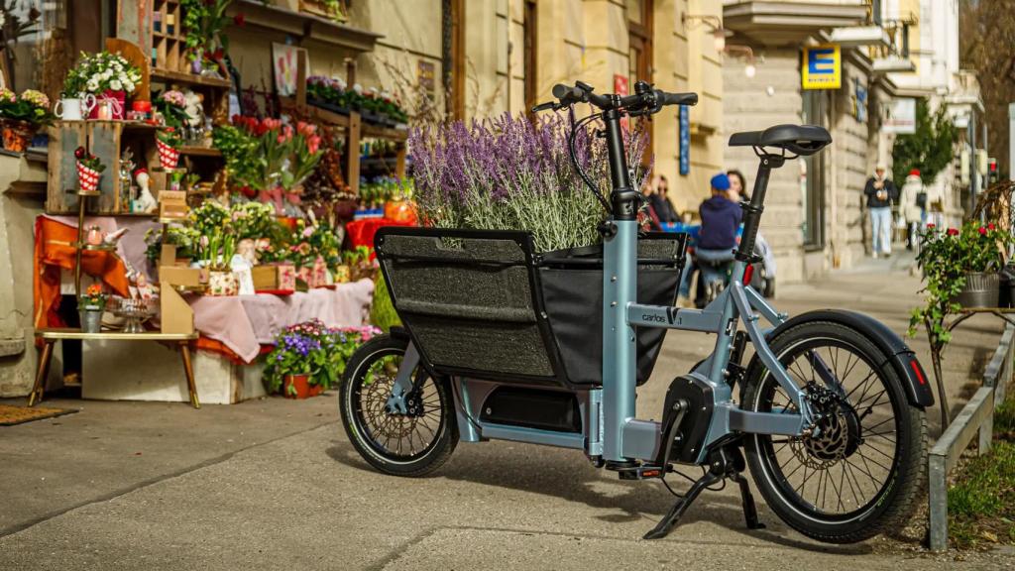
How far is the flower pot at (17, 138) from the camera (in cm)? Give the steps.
Endpoints: (0, 134), (34, 134)
Actual size ≈ 21.3 cm
Apparent size = 34 - 0 = 34 px
Focal length ≈ 1390 px
Distance from the camera = focal length × actual size / apparent size = 1390 × 21.3 / 34 = 870.8 cm
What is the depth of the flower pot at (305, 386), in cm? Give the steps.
Endpoints: (282, 388), (323, 388)
Actual size ≈ 25.7 cm
Apparent size = 323 - 282 = 41 px
Distance from the camera = focal length × actual size / apparent size = 1390 × 25.7 / 41 = 871.3 cm
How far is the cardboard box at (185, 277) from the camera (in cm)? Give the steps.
Endpoints: (158, 273), (206, 278)
Actual size ≈ 28.9 cm
Apparent size = √((206 - 158)² + (278 - 273)²) = 48 px
Distance from the camera = focal length × actual size / apparent size = 1390 × 28.9 / 48 = 836.9 cm
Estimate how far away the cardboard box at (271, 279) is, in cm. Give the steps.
Endpoints: (252, 278), (296, 278)
Actual size ≈ 28.4 cm
Apparent size = 296 - 252 = 44 px
Distance from the camera = focal length × actual size / apparent size = 1390 × 28.4 / 44 = 897.2 cm
